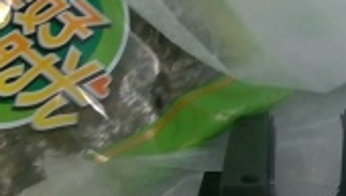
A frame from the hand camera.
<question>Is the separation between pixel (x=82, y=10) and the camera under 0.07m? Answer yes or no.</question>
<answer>No</answer>
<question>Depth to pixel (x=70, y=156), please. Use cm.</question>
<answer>10.2</answer>
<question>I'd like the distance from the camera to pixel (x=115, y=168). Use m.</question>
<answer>0.100</answer>
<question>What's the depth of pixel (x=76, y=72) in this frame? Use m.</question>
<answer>0.117</answer>
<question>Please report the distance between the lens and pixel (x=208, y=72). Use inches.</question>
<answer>4.1</answer>
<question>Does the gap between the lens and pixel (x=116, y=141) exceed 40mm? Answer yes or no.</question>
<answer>Yes</answer>
